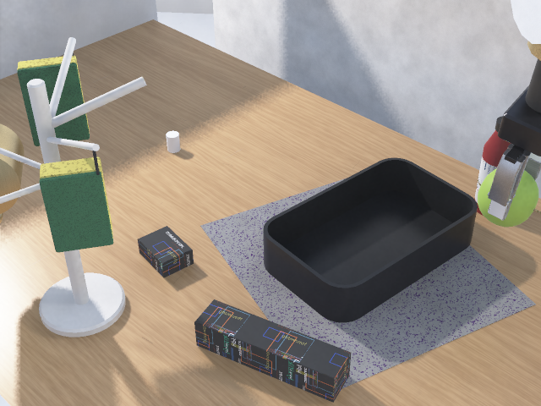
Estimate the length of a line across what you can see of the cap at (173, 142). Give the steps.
Real size ≈ 3.5 cm
Endpoints: (172, 131), (174, 152)
Size in the image = √((174 − 172)² + (152 − 131)²) = 21 px
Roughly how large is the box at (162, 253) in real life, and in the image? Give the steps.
Real size ≈ 5.3 cm
Endpoints: (151, 264), (179, 238)
Size in the image = √((179 − 151)² + (264 − 238)²) = 38 px
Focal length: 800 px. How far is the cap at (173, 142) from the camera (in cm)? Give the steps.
Depth = focal length × real size / size in the image = 800 × 3.5 / 21 = 133.3 cm
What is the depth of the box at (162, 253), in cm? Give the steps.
Depth = focal length × real size / size in the image = 800 × 5.3 / 38 = 111.6 cm
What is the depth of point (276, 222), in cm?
109.8
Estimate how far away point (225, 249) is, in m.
1.134
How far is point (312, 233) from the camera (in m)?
1.155
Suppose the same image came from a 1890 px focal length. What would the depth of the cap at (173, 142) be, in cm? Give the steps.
Depth = focal length × real size / size in the image = 1890 × 3.5 / 21 = 315.0 cm
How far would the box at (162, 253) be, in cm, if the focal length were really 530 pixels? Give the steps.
Depth = focal length × real size / size in the image = 530 × 5.3 / 38 = 73.9 cm
